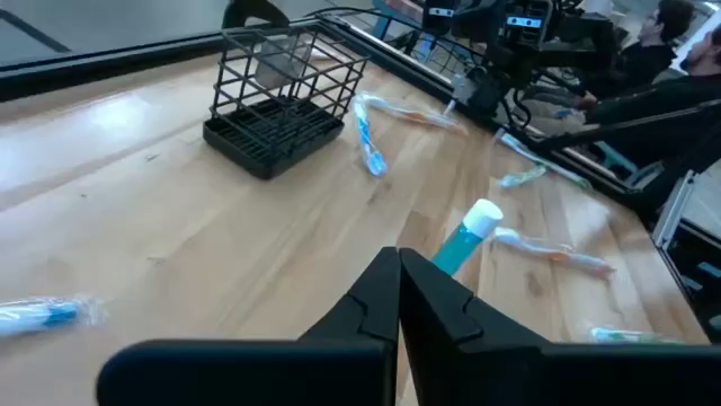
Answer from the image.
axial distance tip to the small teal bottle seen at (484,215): 15 centimetres
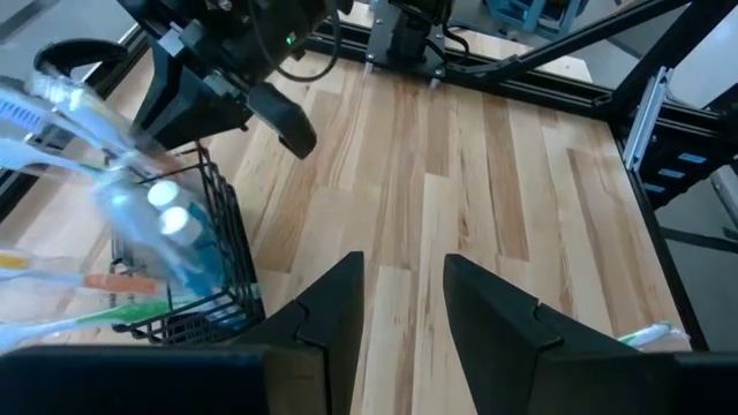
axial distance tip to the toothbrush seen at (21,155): 12 centimetres
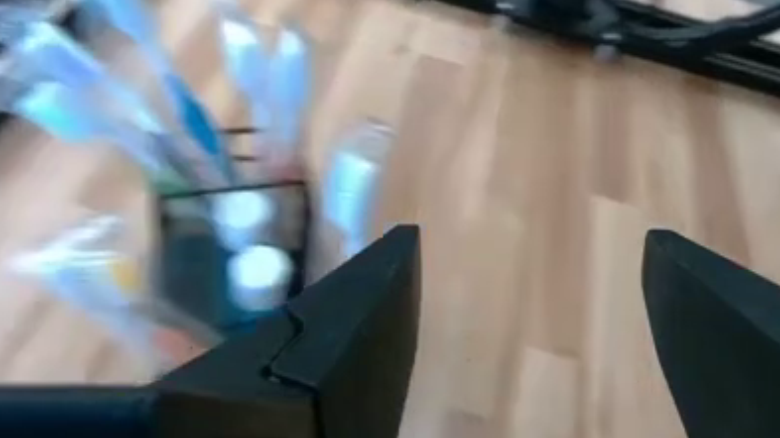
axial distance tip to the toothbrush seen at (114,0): 16 centimetres
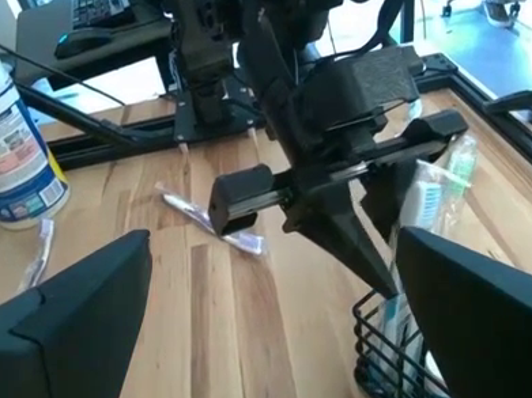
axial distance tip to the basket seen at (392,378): 14 centimetres
